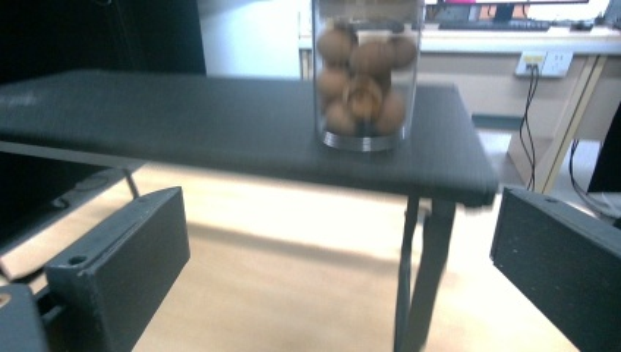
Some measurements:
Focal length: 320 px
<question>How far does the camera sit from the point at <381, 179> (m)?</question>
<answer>0.162 m</answer>
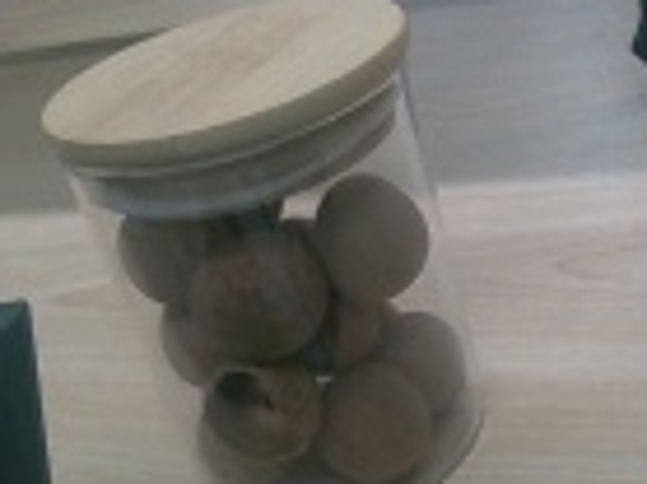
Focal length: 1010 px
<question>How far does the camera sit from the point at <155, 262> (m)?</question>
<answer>0.170 m</answer>
